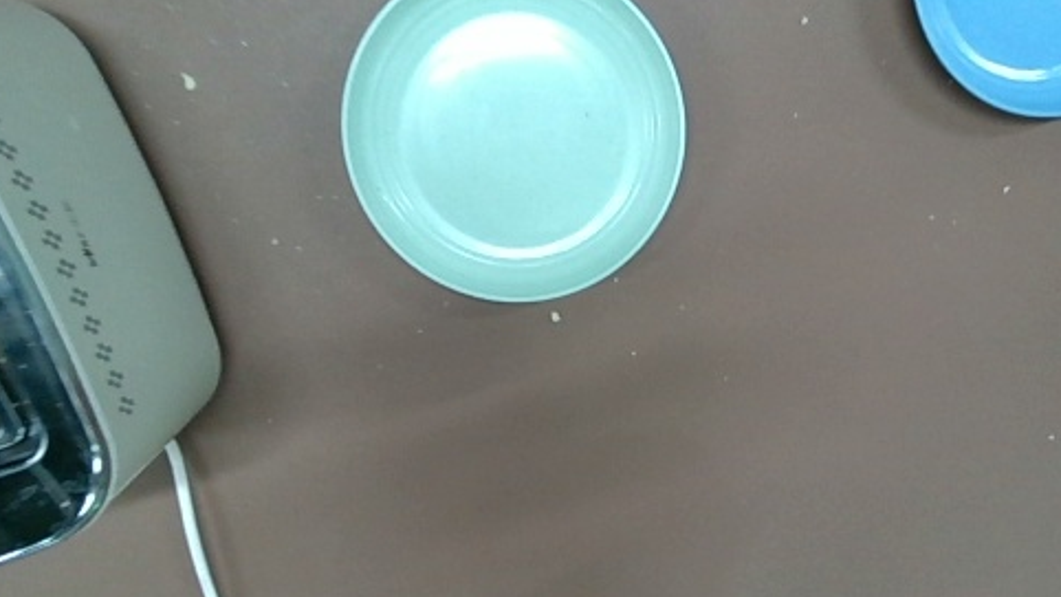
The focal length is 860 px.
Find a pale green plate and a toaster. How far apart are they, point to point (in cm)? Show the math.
Pale green plate: pixel (513, 100), depth ≈ 50.9 cm
Toaster: pixel (40, 239), depth ≈ 35.9 cm
Offset in the image plane ≈ 21.0 cm
Depth offset = 50.9 − 35.9 = 15.0 cm
Straight-line distance = √(offset in the image plane² + depth offset²) = √(21.0² + 15.0²) = 25.8 cm
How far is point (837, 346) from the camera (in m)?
0.588
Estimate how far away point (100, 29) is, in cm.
47.7
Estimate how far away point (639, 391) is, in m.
0.579
